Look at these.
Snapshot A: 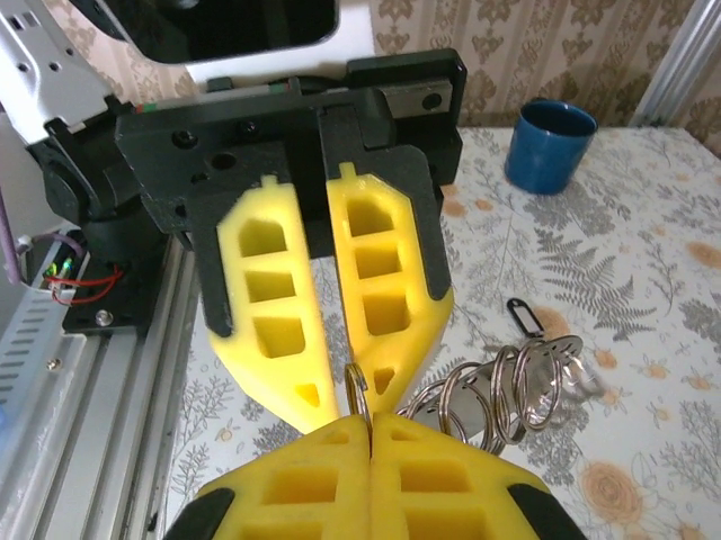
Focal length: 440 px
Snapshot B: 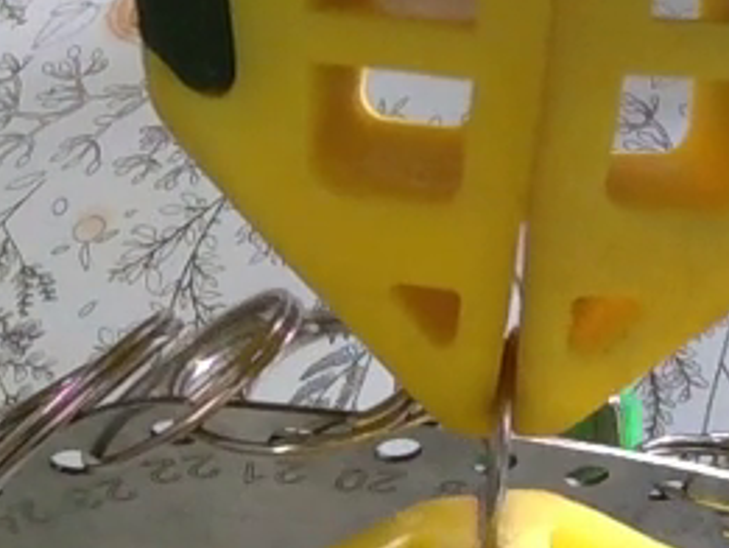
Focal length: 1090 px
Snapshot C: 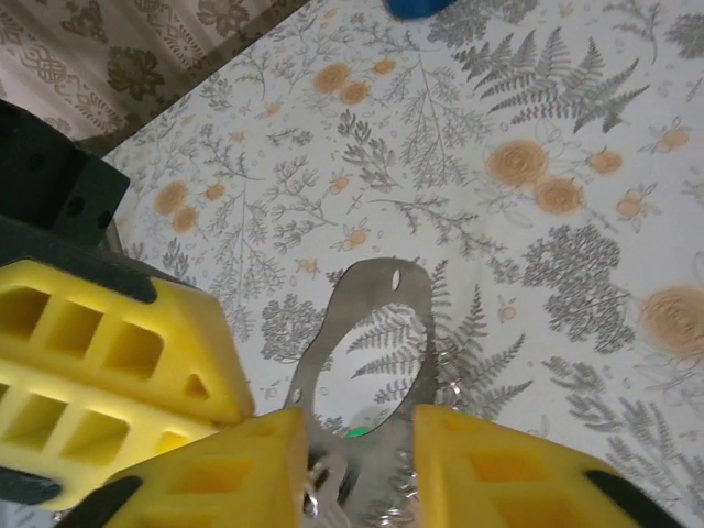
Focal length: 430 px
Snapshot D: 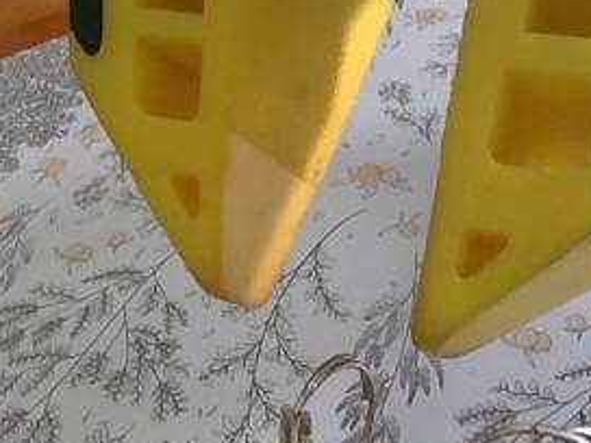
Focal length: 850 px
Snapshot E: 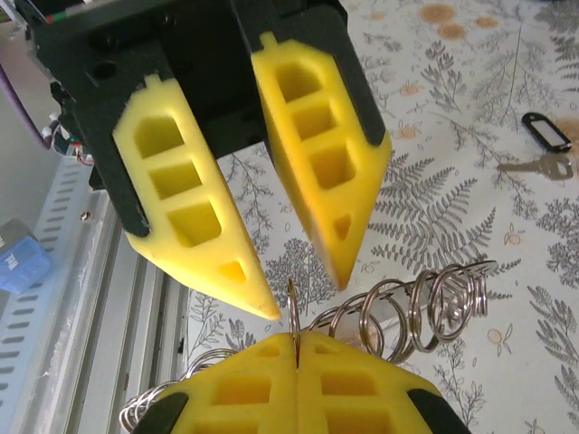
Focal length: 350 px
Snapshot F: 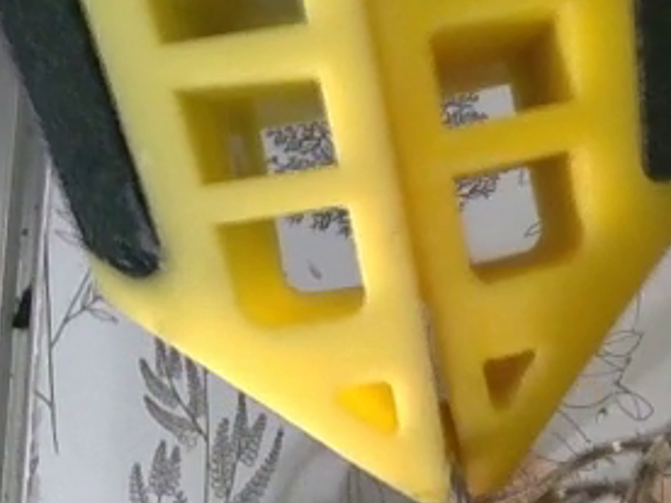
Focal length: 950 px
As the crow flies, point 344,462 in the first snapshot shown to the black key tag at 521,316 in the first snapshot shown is 37.2 centimetres.
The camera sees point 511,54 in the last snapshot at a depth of 7.8 centimetres.
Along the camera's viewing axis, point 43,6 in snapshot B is 37.8 centimetres out.
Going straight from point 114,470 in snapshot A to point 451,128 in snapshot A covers 31.8 centimetres.
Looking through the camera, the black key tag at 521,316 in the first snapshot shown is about 41.0 centimetres away.
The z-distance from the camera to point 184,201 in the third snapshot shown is 42.7 centimetres.
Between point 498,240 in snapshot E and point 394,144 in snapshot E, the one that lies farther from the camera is point 394,144 in snapshot E.
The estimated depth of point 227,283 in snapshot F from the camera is 7.9 centimetres.
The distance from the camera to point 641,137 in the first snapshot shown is 66.6 centimetres.
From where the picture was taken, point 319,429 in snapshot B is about 10.0 centimetres away.
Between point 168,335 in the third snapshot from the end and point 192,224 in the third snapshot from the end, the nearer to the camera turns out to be point 192,224 in the third snapshot from the end.
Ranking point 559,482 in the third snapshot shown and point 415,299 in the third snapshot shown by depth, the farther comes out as point 415,299 in the third snapshot shown.
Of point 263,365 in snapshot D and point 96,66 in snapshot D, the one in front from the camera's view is point 96,66 in snapshot D.
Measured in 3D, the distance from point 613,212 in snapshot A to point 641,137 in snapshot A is 22.1 centimetres.
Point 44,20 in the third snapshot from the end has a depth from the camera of 52.0 centimetres.
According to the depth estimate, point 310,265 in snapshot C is 33.8 centimetres from the camera.
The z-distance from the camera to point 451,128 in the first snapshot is 14.3 centimetres.
